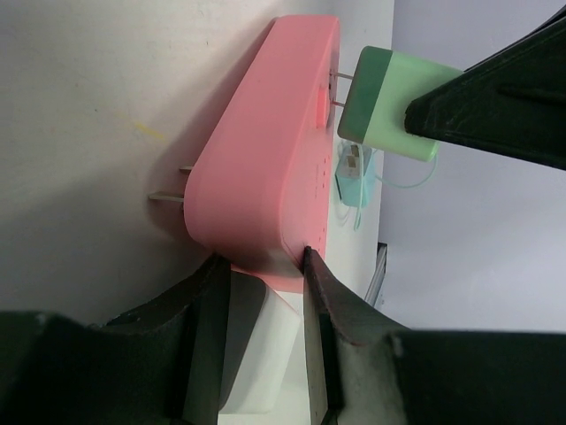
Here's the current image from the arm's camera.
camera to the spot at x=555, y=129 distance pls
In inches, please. approx. 5.3 inches
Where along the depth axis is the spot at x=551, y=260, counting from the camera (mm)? approx. 575 millimetres
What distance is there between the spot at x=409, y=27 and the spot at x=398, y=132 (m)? approx. 0.446 metres
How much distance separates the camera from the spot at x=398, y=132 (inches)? approx. 6.2 inches
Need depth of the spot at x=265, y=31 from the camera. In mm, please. approx. 169 millimetres
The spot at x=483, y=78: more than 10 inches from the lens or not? no
